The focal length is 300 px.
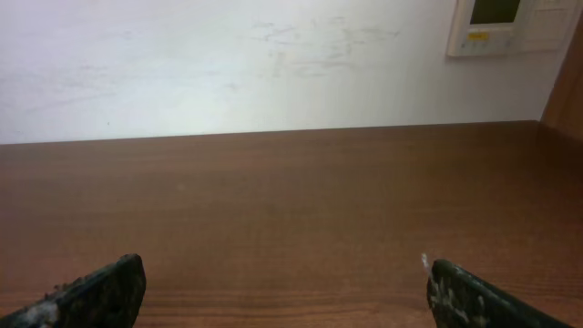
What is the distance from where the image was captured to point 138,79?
56.6 cm

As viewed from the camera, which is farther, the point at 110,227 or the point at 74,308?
the point at 110,227

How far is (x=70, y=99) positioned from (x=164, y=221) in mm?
391

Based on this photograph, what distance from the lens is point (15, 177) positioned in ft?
1.632

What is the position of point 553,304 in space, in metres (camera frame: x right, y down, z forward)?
(0.238, 0.127, 0.264)

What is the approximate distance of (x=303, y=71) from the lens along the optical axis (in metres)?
0.571

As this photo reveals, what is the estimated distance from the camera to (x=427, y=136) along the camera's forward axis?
1.916 feet

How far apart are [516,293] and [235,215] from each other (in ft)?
1.021

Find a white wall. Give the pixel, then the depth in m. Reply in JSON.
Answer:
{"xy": [272, 63], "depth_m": 0.561}

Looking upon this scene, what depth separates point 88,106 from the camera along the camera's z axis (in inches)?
23.13

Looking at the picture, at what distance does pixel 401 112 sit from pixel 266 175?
1.092ft

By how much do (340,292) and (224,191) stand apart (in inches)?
8.94

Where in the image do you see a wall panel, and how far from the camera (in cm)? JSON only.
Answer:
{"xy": [510, 22], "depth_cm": 53.3}

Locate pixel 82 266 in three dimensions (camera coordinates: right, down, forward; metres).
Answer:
(-0.226, 0.113, 0.321)

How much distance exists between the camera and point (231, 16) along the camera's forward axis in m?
0.520

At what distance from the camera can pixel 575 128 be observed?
1.866 feet

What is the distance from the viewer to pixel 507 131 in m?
0.593

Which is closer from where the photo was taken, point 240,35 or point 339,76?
point 240,35

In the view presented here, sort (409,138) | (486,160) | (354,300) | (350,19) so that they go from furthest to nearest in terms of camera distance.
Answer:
1. (409,138)
2. (350,19)
3. (486,160)
4. (354,300)
